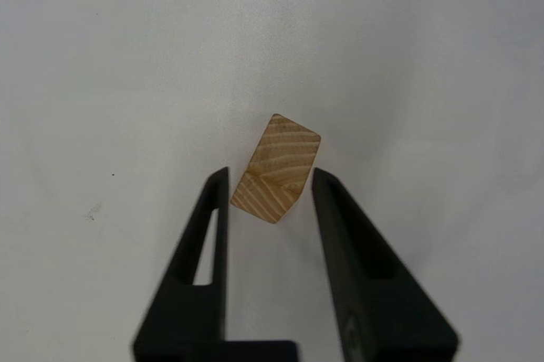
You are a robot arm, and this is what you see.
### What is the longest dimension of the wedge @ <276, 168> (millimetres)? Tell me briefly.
Based on the photo, the length of the wedge @ <276, 168> is estimated at 47 millimetres.

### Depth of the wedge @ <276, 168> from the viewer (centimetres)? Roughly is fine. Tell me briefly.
The depth of the wedge @ <276, 168> is 14 centimetres.

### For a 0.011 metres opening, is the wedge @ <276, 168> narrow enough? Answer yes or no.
no

